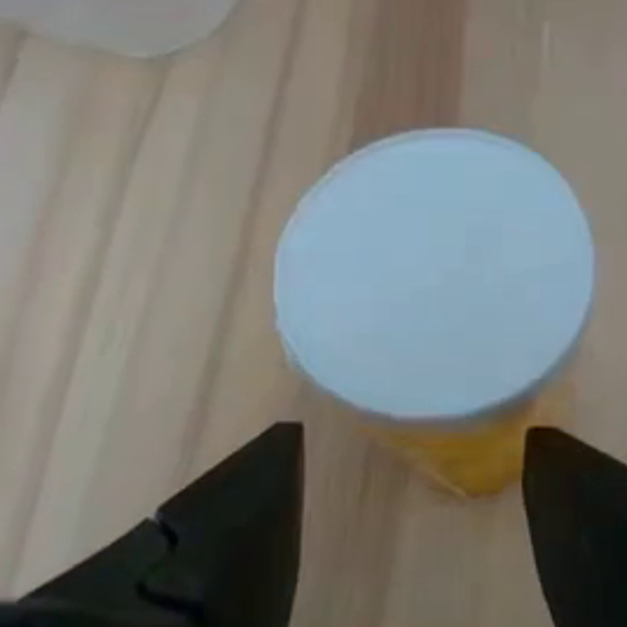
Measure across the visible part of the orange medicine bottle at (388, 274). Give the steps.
Real size ≈ 4.6 cm
Opposite edges: (283, 229), (572, 355)
Size in pixels = √((572 − 283)² + (355 − 229)²) = 315 px
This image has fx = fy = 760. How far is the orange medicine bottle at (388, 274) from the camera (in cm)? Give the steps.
Depth = focal length × real size ÷ size in pixels = 760 × 4.6 ÷ 315 = 11.1 cm
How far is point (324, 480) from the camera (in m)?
0.165
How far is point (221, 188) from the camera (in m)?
0.203
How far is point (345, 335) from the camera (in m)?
0.106
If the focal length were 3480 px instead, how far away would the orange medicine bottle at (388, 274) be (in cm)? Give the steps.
Depth = focal length × real size ÷ size in pixels = 3480 × 4.6 ÷ 315 = 50.8 cm
